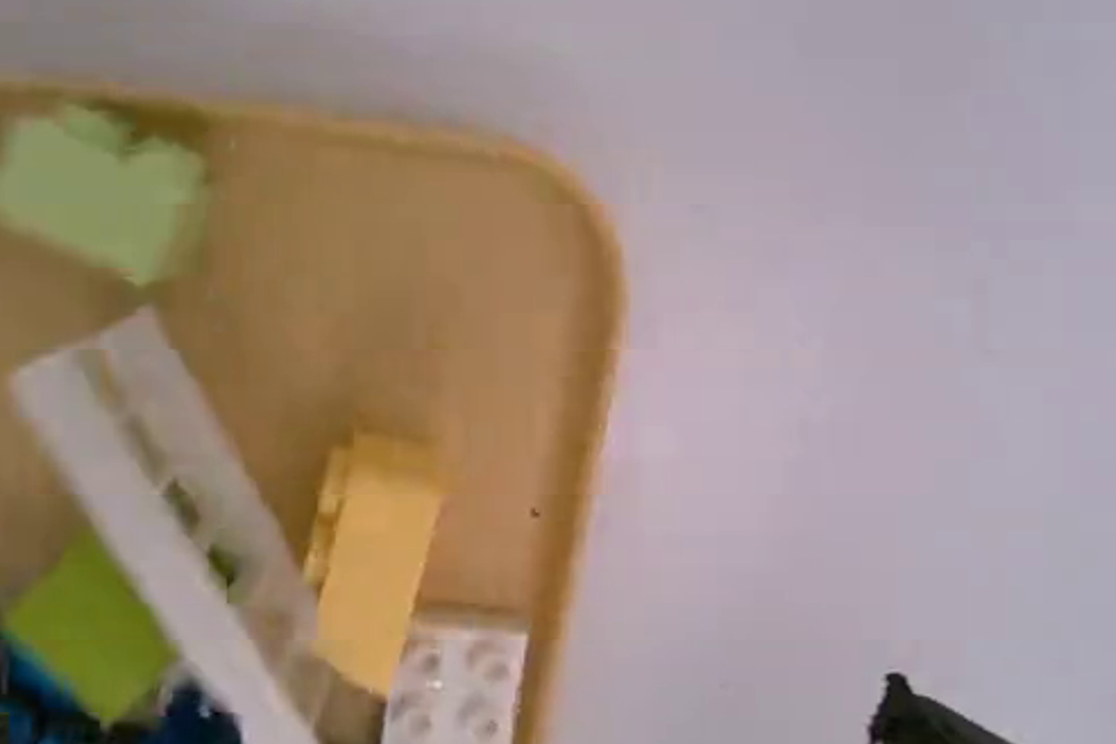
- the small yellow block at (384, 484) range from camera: 7.1 inches
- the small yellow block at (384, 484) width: 0.9 inches
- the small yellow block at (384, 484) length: 2.0 inches
